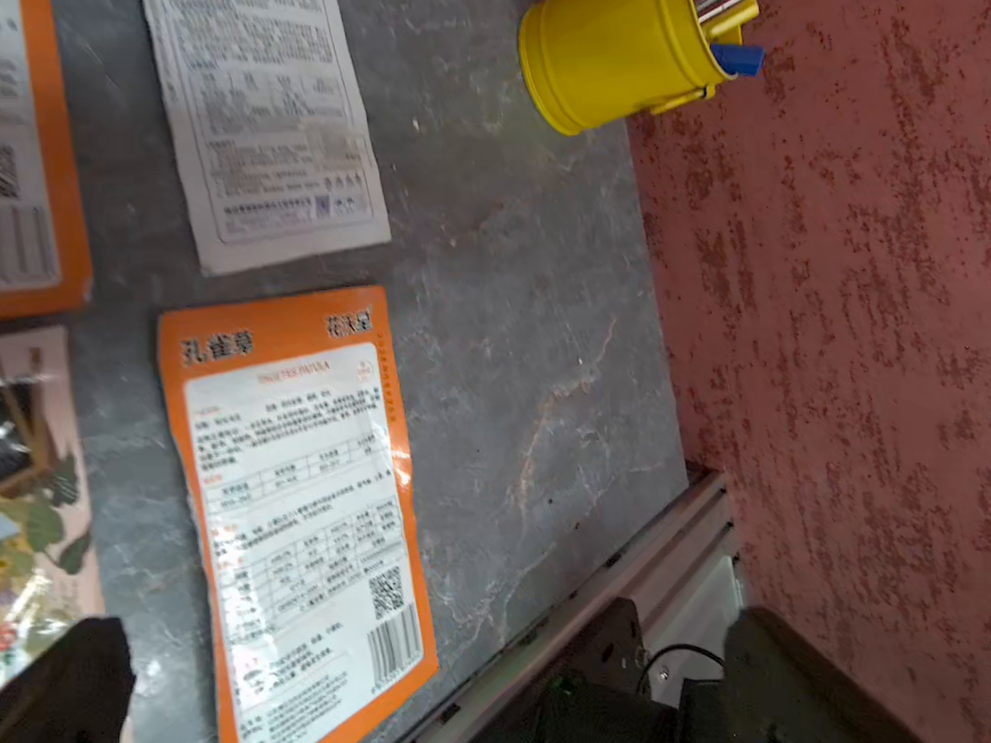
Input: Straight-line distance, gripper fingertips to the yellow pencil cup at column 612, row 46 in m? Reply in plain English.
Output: Looks like 0.370 m.
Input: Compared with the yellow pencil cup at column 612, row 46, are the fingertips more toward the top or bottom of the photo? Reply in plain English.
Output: The fingertips are closer to the bottom edge than the yellow pencil cup at column 612, row 46.
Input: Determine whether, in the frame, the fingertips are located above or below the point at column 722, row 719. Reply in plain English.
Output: In the frame, the fingertips are above the point at column 722, row 719.
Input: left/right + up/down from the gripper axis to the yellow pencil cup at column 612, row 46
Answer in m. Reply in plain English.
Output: Go 0.117 m to the right and 0.040 m up.
